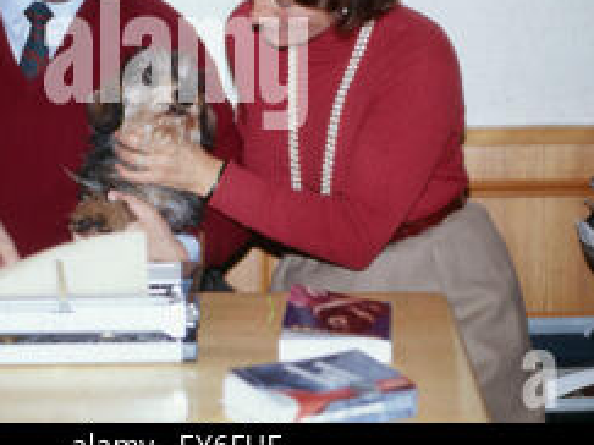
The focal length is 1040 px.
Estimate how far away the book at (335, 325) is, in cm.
149.4
